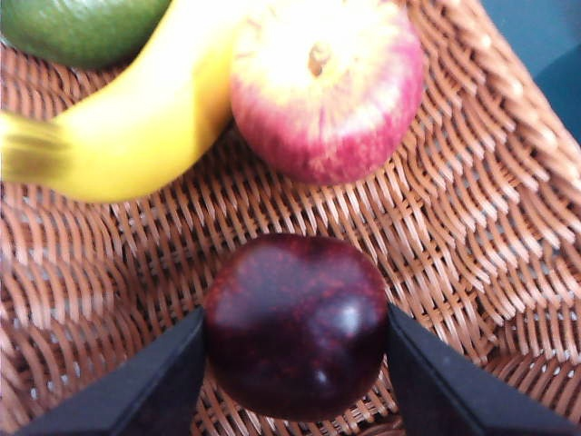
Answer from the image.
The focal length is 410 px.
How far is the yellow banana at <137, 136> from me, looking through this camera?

approximately 13.4cm

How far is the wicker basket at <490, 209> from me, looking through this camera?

approximately 15.6cm

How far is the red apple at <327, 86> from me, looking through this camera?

approximately 13.0cm

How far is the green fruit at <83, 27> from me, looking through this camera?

approximately 16.2cm

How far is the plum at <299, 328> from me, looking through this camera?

approximately 10.1cm

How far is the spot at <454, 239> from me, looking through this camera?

approximately 17.5cm

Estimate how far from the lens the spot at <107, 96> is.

approximately 13.5cm

